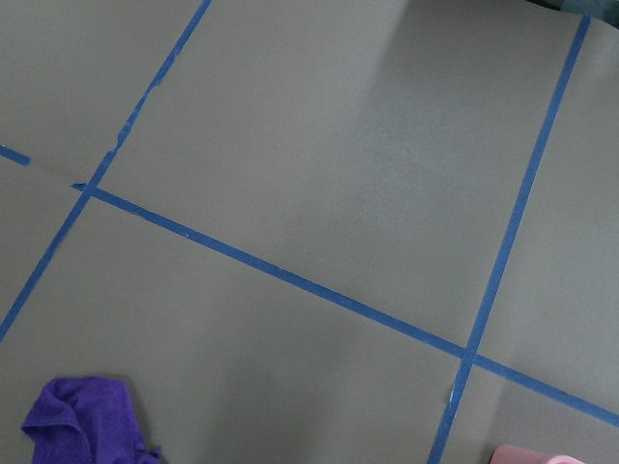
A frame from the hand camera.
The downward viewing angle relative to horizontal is 75 deg.
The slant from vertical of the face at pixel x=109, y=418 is 68 deg.
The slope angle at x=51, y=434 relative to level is 25 deg.
